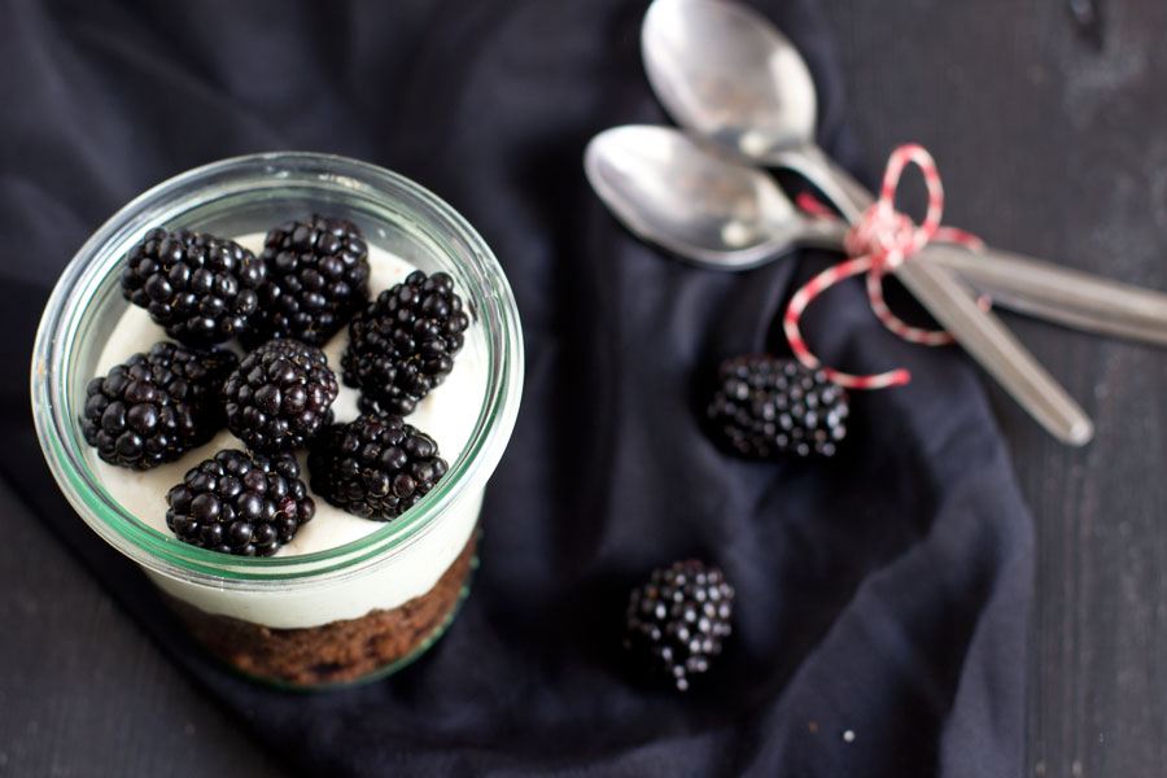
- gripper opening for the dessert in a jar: 3 inches.
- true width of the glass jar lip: 3 inches.
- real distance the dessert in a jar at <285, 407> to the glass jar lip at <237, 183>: 2 inches.
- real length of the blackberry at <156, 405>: 1 inch.
